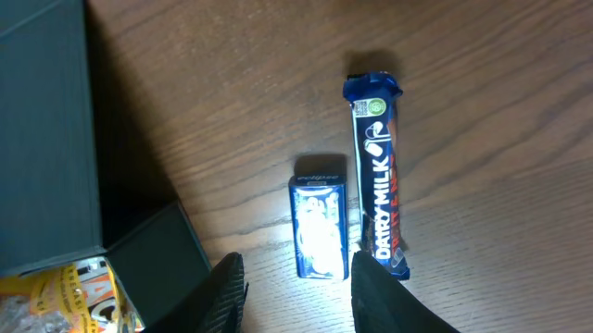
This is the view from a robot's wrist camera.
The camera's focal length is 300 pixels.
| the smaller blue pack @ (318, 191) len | 7.7 cm |
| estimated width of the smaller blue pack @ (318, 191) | 3.7 cm |
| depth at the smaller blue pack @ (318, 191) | 20.1 cm |
